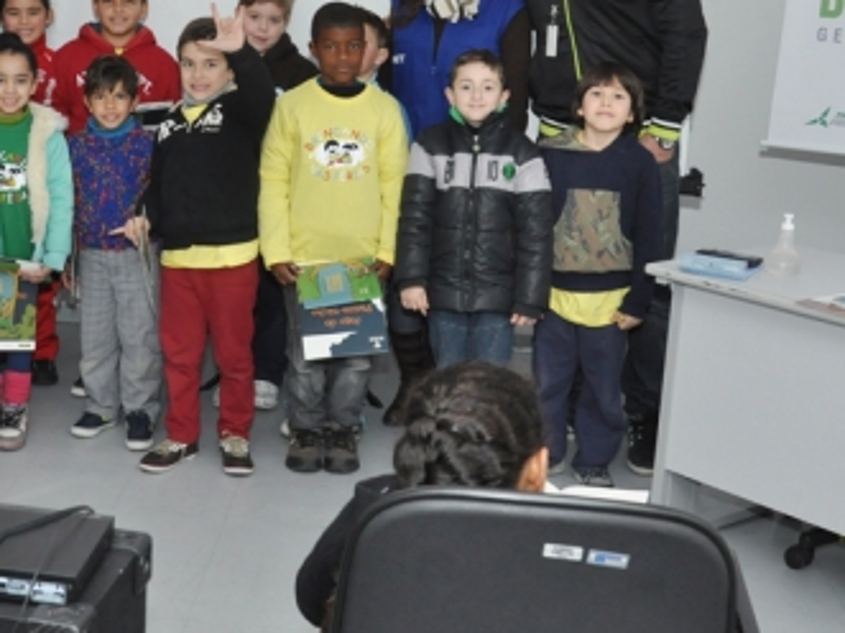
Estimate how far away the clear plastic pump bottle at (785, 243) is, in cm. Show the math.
Opposite edges: (784, 213), (784, 275)
Physical size ≈ 15.0 cm
Size in pixels = 275 - 213 = 62 px
Focal length ≈ 1340 px
Depth = focal length * physical size / size in pixels = 1340 * 15.0 / 62 = 324.2 cm
